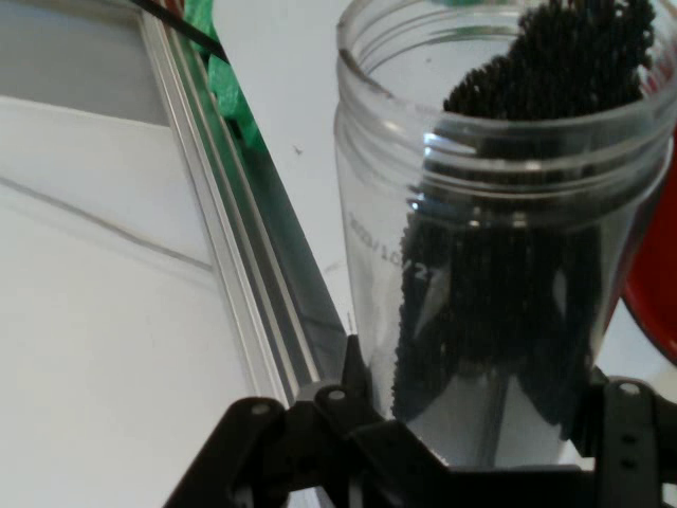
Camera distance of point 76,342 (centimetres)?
63.2 cm

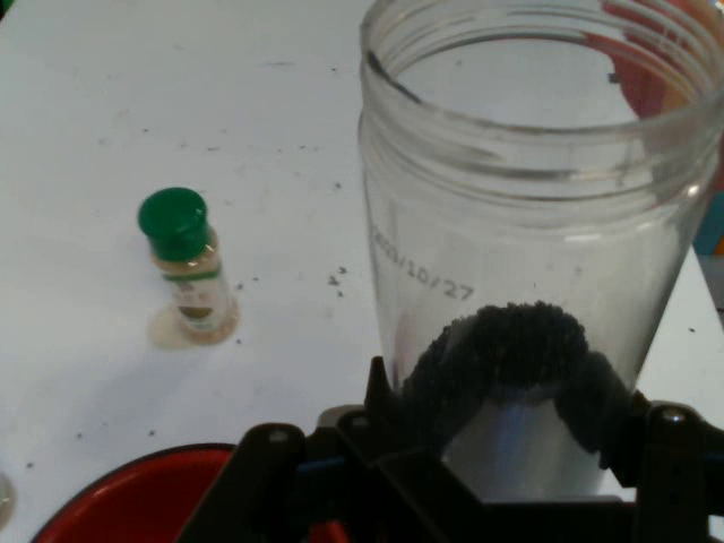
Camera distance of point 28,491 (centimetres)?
37.3 cm

